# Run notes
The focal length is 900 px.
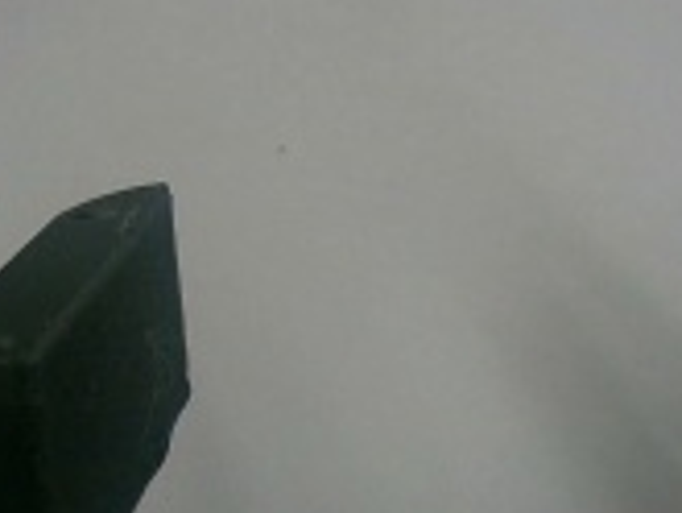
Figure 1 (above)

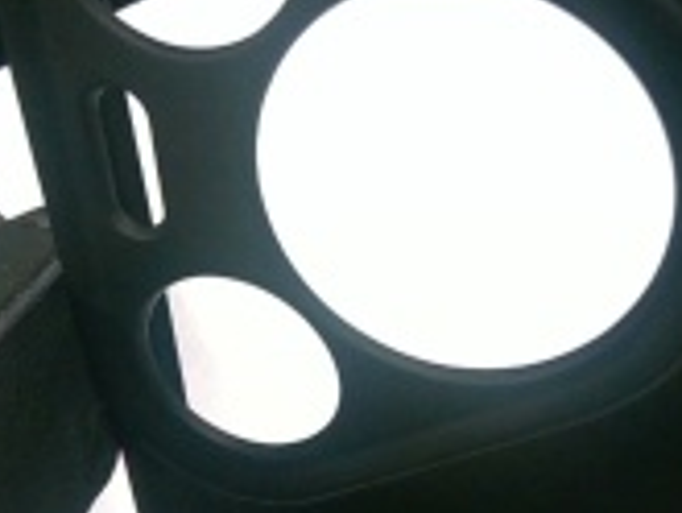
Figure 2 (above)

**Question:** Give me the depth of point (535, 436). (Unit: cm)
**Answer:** around 7.8 cm

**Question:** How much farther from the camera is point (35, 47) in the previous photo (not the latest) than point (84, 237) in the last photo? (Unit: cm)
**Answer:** 16.2 cm

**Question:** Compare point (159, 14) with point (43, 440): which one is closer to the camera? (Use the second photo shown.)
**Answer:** point (43, 440)

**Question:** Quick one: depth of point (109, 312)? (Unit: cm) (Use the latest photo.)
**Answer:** around 8.4 cm

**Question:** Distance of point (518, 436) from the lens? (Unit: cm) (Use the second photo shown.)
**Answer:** around 7.9 cm

